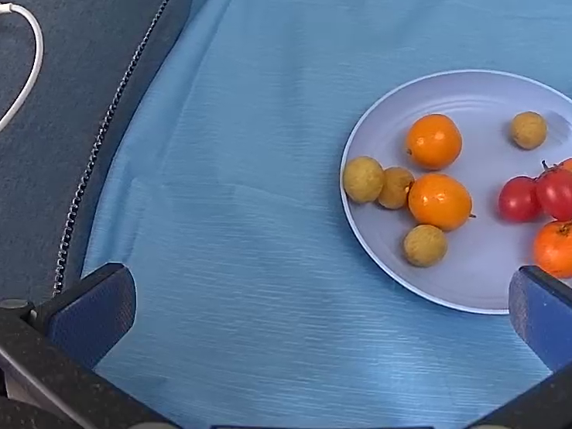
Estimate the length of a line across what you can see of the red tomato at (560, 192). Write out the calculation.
Actual size ≈ 3.4 cm
Edges: (560, 166), (560, 221)
Size in pixels = 221 − 166 = 55 px
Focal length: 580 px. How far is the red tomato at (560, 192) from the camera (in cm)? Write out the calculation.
Depth = focal length × actual size ÷ size in pixels = 580 × 3.4 ÷ 55 = 35.9 cm
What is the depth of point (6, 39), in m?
0.310
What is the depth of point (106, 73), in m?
0.412
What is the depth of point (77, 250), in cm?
34.4
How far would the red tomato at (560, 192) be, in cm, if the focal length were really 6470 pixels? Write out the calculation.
Depth = focal length × actual size ÷ size in pixels = 6470 × 3.4 ÷ 55 = 400.0 cm
